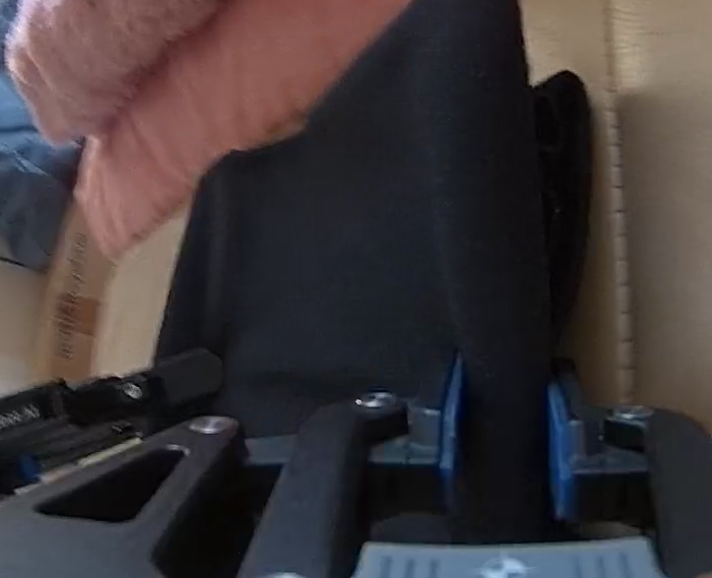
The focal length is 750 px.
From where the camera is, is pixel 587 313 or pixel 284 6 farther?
pixel 284 6

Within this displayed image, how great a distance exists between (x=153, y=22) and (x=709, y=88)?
36.2 centimetres

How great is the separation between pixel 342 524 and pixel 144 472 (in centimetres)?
2.8

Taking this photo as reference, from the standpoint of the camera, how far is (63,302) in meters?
1.357

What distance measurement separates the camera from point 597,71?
19.5 centimetres

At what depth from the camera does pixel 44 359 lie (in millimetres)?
1369

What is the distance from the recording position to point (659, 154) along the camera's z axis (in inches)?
6.71

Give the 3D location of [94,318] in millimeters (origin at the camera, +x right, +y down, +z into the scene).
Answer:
(-494, 64, 1370)

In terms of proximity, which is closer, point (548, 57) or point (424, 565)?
point (424, 565)

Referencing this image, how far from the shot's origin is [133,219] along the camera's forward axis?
65.2 centimetres

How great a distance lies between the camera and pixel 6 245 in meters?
1.505

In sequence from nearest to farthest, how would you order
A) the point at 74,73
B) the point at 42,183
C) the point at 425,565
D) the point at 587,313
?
the point at 425,565 → the point at 587,313 → the point at 74,73 → the point at 42,183

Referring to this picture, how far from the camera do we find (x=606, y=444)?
0.310 ft

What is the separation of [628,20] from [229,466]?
0.538ft

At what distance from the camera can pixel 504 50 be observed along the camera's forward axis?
0.465 ft

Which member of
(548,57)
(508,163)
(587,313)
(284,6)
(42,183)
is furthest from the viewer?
(42,183)

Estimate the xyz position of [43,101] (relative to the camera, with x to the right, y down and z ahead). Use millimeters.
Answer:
(-274, -150, 598)

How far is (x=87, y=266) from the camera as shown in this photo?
4.521 ft

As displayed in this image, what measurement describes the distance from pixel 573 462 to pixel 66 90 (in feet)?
1.824

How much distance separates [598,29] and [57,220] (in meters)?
1.325

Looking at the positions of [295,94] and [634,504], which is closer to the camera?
[634,504]

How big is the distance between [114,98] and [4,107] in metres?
0.925

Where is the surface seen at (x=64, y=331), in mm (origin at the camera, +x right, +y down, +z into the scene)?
(-550, 90, 1350)
